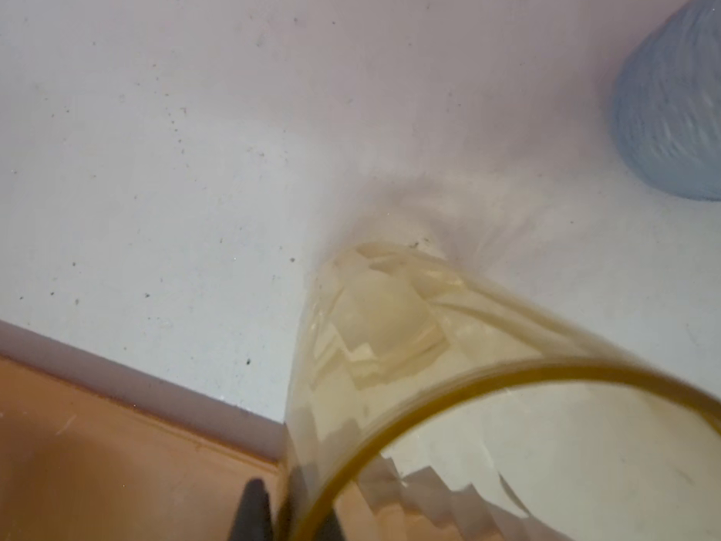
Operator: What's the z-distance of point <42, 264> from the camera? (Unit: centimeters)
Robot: I'd say 22.9 cm.
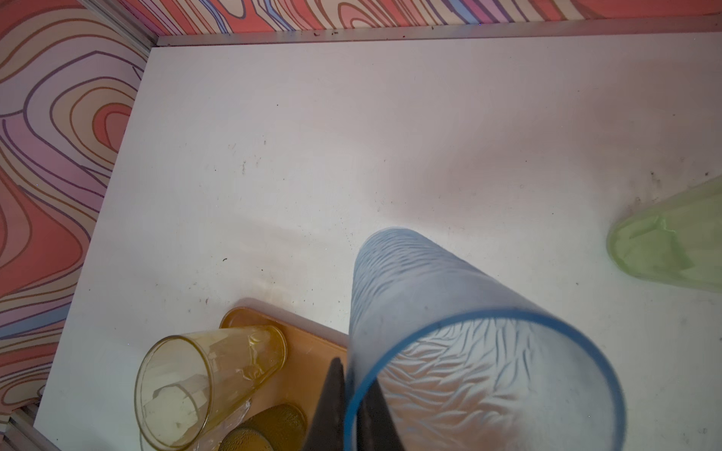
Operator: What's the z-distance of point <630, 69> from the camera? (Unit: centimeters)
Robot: I'd say 29.3 cm.
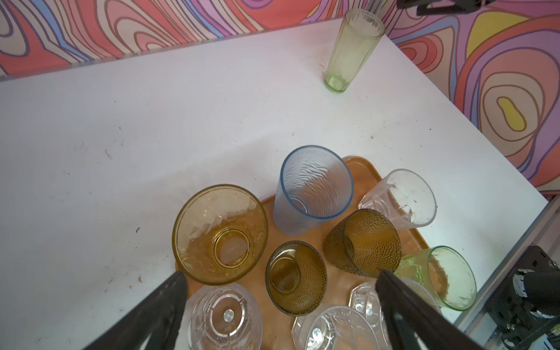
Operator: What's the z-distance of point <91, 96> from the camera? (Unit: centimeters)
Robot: I'd say 36.8 cm.
